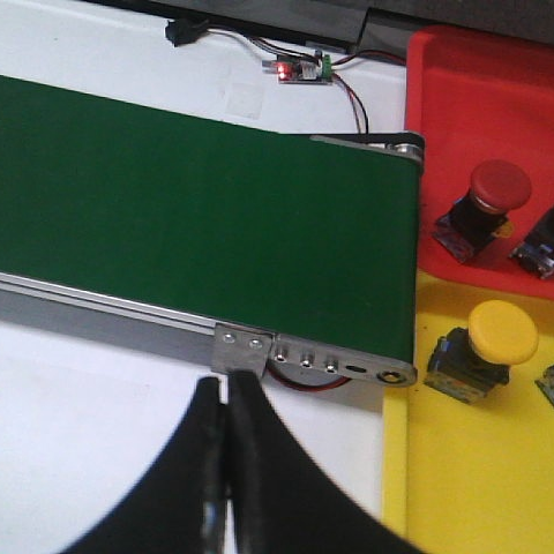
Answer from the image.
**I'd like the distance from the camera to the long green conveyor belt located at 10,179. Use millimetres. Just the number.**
356

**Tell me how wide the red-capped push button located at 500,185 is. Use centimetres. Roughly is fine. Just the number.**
4

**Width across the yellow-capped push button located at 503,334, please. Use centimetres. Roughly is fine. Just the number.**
4

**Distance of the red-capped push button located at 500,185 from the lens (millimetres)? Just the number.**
365

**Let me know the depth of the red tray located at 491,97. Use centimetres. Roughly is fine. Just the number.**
51

